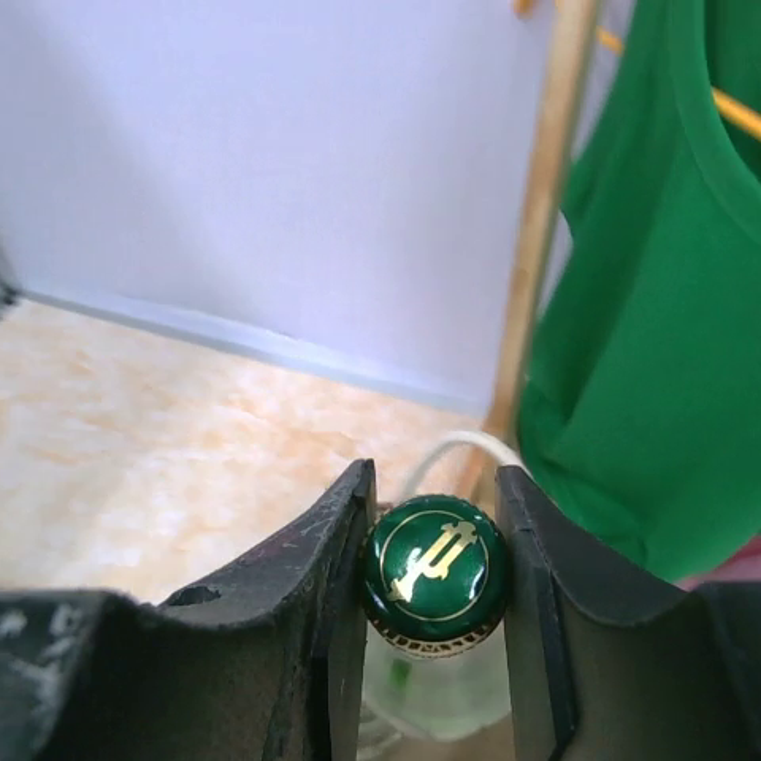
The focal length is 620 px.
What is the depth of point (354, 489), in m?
0.118
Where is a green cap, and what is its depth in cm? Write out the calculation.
Location: (436, 562)
Edge pixels: (435, 495), (435, 657)
Size in pixels = 657 − 495 = 162 px
True size ≈ 2.7 cm
Distance from the camera = focal length × true size / size in pixels = 620 × 2.7 / 162 = 10.3 cm
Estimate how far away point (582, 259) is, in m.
0.437
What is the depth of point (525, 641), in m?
0.082
